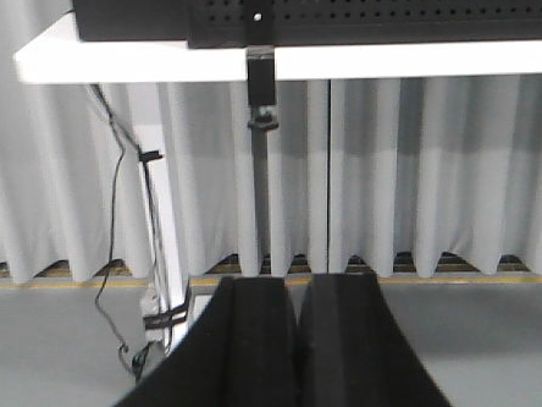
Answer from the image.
Prompt: Is the point at (294, 218) at less than 3 ft from the camera? (Y/N)
Response: N

Prompt: How much more depth does the point at (492, 155) have than the point at (158, 126)?
Response: The point at (492, 155) is farther by 1.7 ft.

Prompt: Kindly provide the distance between the point at (492, 155) and the point at (158, 126).
Response: About 2.9 ft, straight-line.

